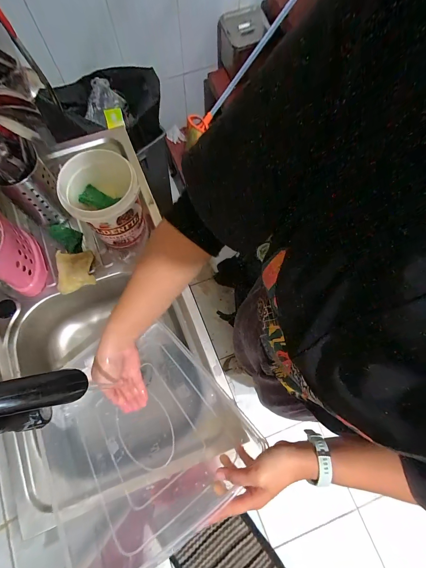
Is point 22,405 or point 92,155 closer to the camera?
point 22,405

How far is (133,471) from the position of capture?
384 millimetres

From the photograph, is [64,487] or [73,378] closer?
[73,378]

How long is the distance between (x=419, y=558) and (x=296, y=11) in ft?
7.082

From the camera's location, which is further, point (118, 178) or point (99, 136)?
point (99, 136)

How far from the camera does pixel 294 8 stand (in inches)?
40.57

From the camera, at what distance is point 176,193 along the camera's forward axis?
5.307 ft

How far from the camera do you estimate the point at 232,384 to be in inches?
43.83

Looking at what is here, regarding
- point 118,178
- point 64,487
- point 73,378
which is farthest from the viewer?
point 118,178

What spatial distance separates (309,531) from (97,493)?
1093 mm

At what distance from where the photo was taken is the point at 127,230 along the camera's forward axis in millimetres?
519

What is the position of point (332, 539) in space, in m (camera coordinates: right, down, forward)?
(0.513, 1.104, 0.914)

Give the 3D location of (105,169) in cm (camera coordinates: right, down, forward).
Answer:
(-19.8, -19.6, 51.4)

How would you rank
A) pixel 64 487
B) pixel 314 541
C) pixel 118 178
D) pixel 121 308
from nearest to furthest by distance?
pixel 121 308
pixel 64 487
pixel 118 178
pixel 314 541

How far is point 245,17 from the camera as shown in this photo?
3.975ft

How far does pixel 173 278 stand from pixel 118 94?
100.0cm

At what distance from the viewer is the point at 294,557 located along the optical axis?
2.824ft

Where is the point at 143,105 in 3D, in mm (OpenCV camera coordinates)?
(-265, -641, 1104)

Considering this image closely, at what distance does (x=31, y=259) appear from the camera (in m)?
0.501

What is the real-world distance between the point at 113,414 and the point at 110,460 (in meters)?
0.078

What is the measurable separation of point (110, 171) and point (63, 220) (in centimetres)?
15.8

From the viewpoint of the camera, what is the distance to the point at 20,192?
1.577 ft

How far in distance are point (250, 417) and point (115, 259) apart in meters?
0.907
